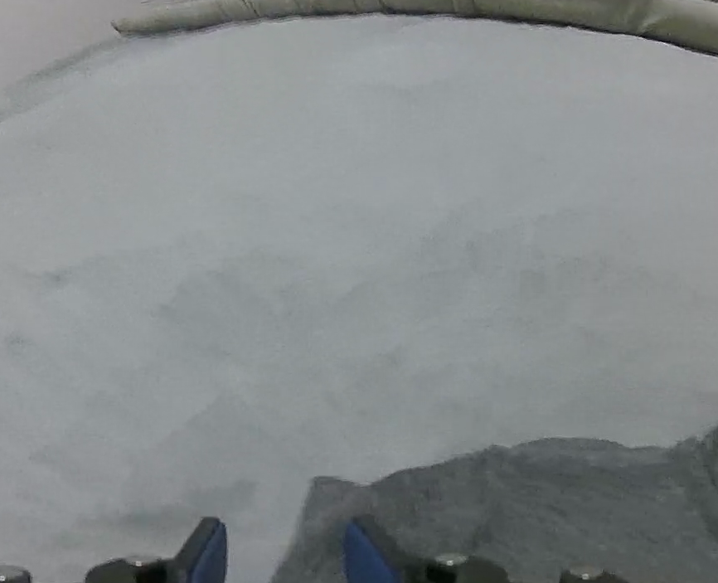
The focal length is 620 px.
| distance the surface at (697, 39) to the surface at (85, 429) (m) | 0.783 |
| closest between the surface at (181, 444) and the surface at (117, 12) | surface at (181, 444) |
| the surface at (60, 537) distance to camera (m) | 0.191 |
